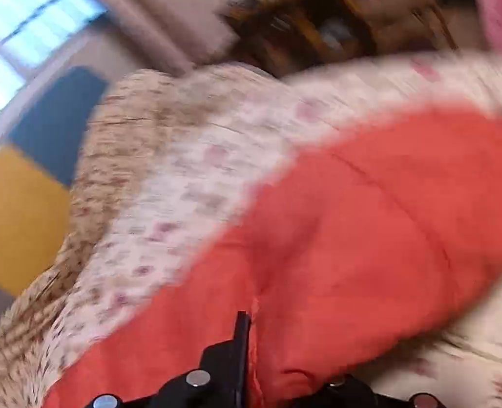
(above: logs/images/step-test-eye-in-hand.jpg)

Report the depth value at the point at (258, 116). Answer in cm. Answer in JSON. {"answer_cm": 29.7}
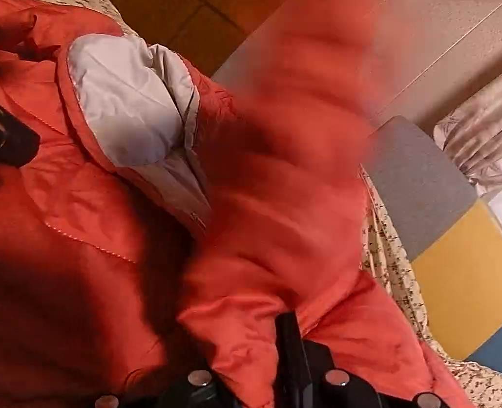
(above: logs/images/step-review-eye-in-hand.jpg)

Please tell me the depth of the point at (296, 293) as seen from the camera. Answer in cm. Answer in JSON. {"answer_cm": 10.0}
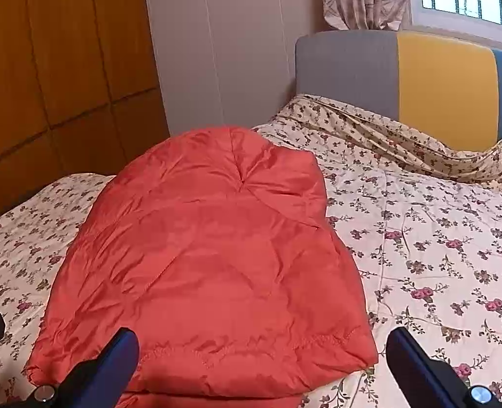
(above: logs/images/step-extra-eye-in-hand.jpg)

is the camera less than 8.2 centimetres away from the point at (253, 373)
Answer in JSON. {"answer": false}
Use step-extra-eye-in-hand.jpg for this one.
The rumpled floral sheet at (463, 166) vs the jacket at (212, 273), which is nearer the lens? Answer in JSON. {"answer": "jacket"}
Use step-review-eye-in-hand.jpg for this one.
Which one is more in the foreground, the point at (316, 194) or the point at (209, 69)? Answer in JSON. {"answer": "point at (316, 194)"}
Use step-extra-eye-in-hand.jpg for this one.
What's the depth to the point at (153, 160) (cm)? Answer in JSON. {"answer_cm": 33.3}
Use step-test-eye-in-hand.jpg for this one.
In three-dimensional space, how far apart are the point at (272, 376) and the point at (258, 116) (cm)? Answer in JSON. {"answer_cm": 26.3}
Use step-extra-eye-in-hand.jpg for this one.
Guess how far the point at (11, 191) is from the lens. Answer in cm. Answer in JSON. {"answer_cm": 95.2}
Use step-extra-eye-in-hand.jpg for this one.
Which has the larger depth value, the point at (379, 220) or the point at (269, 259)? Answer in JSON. {"answer": "point at (379, 220)"}
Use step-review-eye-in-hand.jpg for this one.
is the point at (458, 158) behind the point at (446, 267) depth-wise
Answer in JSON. {"answer": true}
